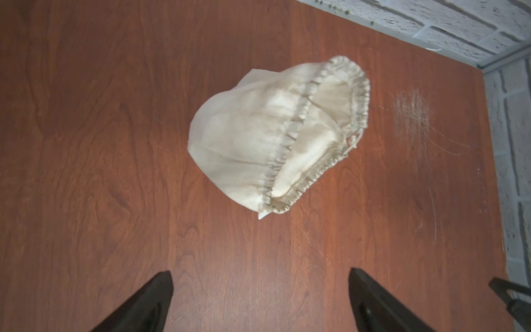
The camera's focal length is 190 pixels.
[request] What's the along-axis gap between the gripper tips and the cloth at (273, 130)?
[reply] 68 mm
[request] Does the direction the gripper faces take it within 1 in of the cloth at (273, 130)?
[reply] Nope
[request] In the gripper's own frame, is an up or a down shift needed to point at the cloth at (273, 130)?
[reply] Up
